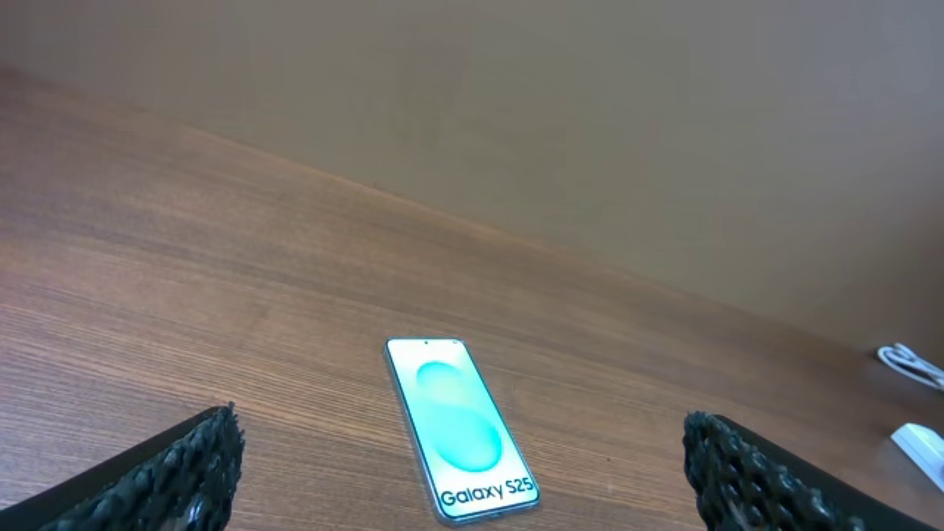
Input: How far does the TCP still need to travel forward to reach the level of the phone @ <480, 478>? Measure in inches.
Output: Along where the gripper points, the separation between its tips and the phone @ <480, 478> is 5.3 in.
